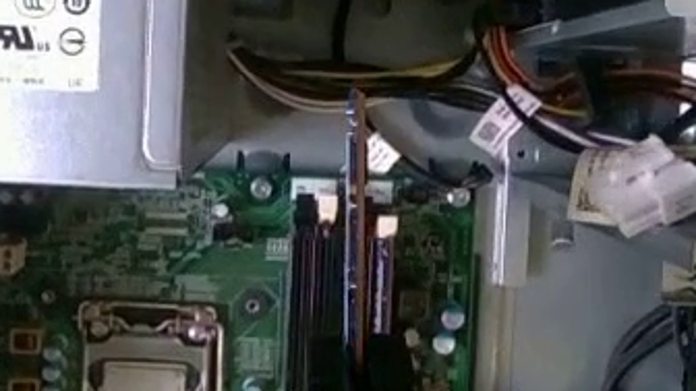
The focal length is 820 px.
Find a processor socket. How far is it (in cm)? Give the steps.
Location: (154, 354)
Edges: (83, 373), (222, 373)
Size in the image = 222 - 83 = 139 px
Actual size ≈ 5.1 cm
Distance from the camera = focal length · actual size / size in the image = 820 · 5.1 / 139 = 30.1 cm
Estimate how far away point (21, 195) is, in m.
0.291
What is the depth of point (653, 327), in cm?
31.3
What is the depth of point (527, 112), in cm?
27.4
